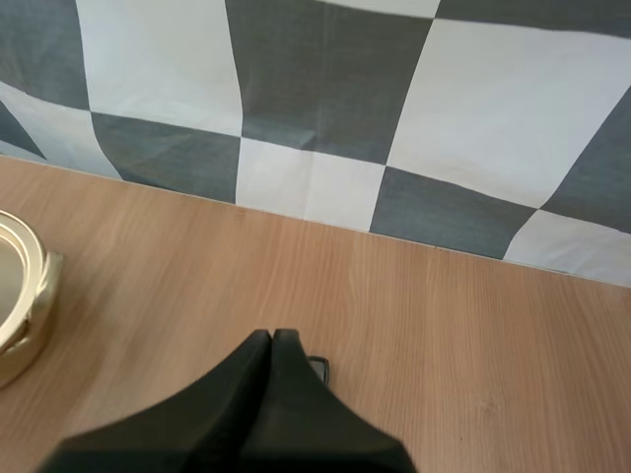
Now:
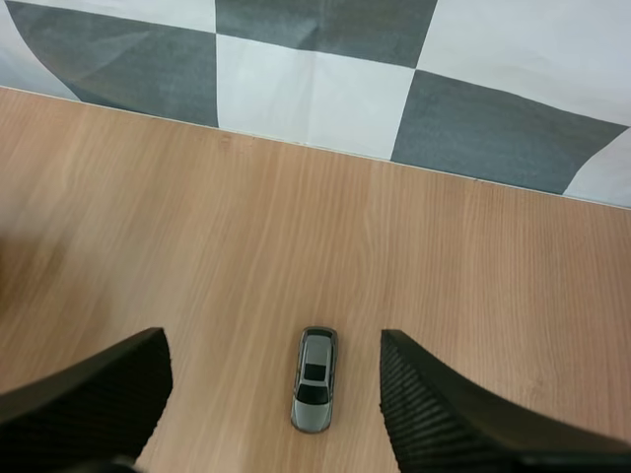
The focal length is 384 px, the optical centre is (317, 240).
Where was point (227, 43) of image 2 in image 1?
[248, 144]
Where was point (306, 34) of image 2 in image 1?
[307, 140]
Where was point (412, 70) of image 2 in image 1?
[383, 166]
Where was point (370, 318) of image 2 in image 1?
[354, 351]
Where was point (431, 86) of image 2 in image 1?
[397, 178]
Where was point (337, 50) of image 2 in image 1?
[329, 151]
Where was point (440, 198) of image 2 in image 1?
[408, 261]
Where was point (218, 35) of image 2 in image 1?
[242, 138]
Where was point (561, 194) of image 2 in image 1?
[501, 259]
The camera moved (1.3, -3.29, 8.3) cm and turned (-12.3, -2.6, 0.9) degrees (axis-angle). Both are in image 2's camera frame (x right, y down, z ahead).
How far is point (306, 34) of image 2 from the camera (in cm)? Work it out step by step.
In image 1: (307, 140)
Lens distortion: small
Corrected for the turn = (307, 140) rotated by (12.3, 2.6, -0.9) degrees = (322, 45)
Disparity in x = 322 - 306 = 16 px
Pixels from centre = 322 - 317 = 5 px
Depth = (focal length * move right - pixels from centre * move ahead) / disparity = (384 * 1.3 - 5 * 8.3) / 16 = (499.2 - 41.5) / 16 = 457.7 / 16 = 28.6 cm
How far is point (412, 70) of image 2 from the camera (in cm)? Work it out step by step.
In image 1: (383, 166)
Lens distortion: small
Corrected for the turn = (383, 166) rotated by (12.3, 2.6, -0.9) degrees = (404, 73)
Disparity in x = 404 - 412 = -8 px, too small to triangulate
Estimated depth: about 28.5 cm
